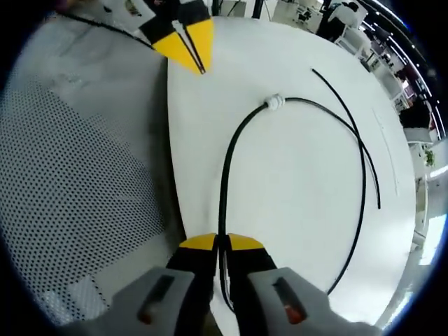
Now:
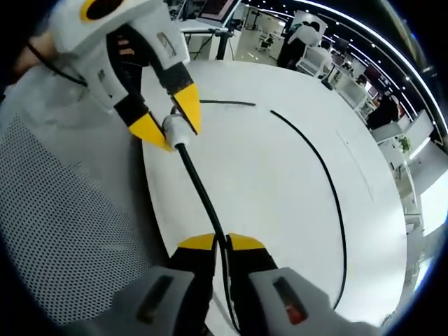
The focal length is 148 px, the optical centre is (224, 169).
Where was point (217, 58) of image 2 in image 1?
[253, 17]
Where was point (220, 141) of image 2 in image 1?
[254, 88]
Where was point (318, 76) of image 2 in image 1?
[357, 57]
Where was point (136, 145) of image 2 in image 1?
[160, 86]
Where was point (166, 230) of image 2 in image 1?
[180, 176]
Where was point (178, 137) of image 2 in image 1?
moved
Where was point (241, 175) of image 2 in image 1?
[276, 125]
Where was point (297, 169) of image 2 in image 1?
[334, 134]
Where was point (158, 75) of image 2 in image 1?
moved
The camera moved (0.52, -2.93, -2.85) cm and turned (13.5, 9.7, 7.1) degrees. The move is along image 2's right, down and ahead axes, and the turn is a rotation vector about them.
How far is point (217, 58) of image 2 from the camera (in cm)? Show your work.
Same point in image 1: (253, 17)
Lens distortion: too large to triangulate
Depth by eye: about 57.3 cm
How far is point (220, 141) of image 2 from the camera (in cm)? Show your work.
Same point in image 1: (254, 88)
Lens distortion: too large to triangulate
Depth by eye: about 26.3 cm
